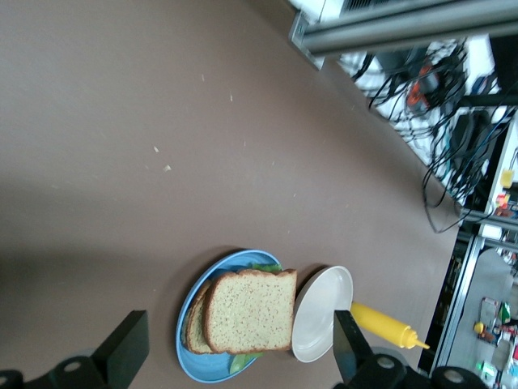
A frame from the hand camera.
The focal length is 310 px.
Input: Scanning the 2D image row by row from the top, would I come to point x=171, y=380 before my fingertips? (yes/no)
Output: no
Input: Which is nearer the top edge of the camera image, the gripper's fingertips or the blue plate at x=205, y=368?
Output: the gripper's fingertips
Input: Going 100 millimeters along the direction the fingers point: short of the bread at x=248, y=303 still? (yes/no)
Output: yes
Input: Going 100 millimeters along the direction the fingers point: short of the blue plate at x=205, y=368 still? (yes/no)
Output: yes
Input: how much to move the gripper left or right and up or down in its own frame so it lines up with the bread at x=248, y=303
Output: left 8 millimeters, down 110 millimeters
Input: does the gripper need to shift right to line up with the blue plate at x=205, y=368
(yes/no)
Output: no
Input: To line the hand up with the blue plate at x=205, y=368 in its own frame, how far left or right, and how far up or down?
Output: left 70 millimeters, down 206 millimeters
